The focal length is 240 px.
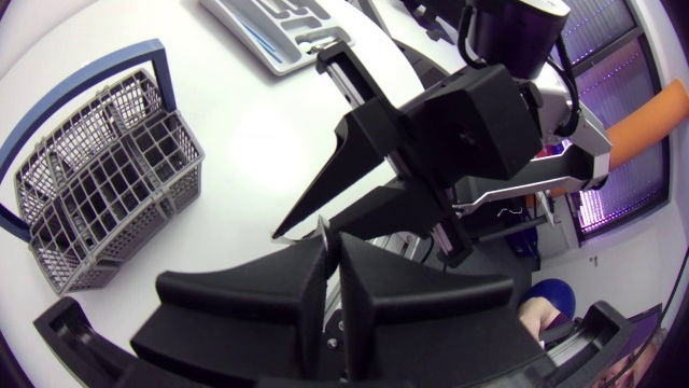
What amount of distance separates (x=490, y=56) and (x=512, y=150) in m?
0.078

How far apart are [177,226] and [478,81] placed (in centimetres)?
34.0

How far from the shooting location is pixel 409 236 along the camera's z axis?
1.312ft

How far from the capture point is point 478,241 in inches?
68.65

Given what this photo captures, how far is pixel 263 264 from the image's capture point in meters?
0.060

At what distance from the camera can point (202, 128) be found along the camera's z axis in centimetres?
33.4

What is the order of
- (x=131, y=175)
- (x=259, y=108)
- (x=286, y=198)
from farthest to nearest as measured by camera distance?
(x=259, y=108)
(x=286, y=198)
(x=131, y=175)

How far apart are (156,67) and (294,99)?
0.311 meters

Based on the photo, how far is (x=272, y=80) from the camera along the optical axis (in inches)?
17.07

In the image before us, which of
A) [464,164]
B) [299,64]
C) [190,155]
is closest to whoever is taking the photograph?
[464,164]

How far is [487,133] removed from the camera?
0.081m

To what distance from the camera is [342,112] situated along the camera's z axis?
49.0 centimetres

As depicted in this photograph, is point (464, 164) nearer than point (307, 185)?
Yes

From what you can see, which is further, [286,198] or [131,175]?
[286,198]

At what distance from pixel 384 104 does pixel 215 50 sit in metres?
0.426

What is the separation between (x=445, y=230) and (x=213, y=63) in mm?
453

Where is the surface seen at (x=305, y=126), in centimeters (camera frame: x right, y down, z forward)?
(-5.2, -8.8, 43.0)

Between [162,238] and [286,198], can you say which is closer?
[162,238]

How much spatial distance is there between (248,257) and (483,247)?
84.35 inches

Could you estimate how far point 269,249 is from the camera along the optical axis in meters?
0.322

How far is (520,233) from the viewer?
192.0 cm

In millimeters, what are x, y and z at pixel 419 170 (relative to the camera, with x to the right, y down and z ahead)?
(48, -3, 131)

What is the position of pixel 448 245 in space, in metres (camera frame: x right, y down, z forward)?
(0.078, 0.048, 0.150)
